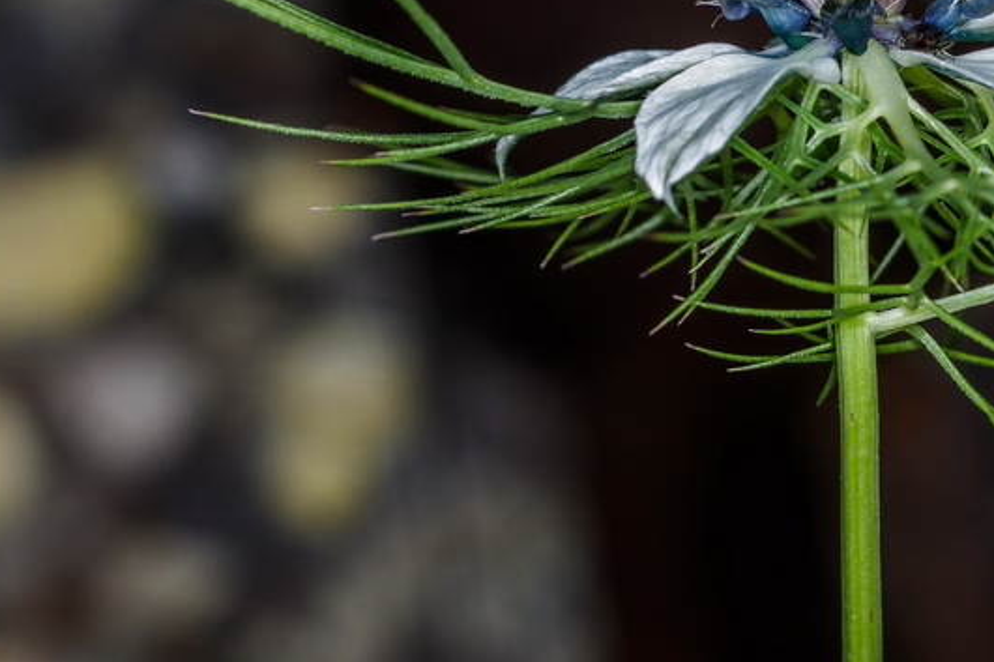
Input: Need depth of the white petal at (622,79) from the camera. Reply in plain English.
Output: Looking through the camera, the white petal at (622,79) is about 16.4 centimetres away.
